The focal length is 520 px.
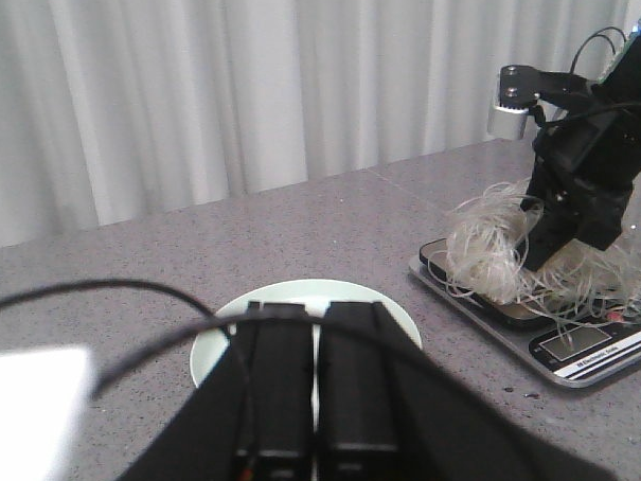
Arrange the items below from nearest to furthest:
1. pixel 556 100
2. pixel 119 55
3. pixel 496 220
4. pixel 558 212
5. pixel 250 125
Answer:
pixel 556 100 < pixel 558 212 < pixel 496 220 < pixel 119 55 < pixel 250 125

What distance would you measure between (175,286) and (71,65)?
0.29 metres

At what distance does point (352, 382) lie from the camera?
0.290 feet

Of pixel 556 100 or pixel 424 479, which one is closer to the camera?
pixel 424 479

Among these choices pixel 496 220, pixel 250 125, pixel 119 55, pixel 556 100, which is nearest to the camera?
pixel 556 100

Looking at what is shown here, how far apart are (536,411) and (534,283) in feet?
0.33

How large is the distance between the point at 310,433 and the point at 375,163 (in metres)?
0.81

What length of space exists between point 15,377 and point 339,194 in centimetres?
45.6

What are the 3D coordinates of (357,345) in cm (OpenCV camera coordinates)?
(0.7, 2.0, 9.9)

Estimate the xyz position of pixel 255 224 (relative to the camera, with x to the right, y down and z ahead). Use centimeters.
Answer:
(-8.5, -2.2, 67.9)

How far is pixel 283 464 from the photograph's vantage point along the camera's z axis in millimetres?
71

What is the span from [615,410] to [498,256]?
130 mm

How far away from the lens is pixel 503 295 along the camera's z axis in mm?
418

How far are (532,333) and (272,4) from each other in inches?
20.47

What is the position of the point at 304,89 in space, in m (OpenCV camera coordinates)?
(-0.024, -0.224, 0.761)

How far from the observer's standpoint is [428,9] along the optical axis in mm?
795

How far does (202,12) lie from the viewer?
65.3 centimetres

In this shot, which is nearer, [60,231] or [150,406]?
[150,406]

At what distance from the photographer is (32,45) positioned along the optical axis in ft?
1.99

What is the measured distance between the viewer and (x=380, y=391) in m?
0.09

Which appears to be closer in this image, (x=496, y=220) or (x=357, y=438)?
(x=357, y=438)

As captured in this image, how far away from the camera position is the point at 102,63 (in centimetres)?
62.8

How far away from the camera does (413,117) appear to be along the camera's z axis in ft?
2.86
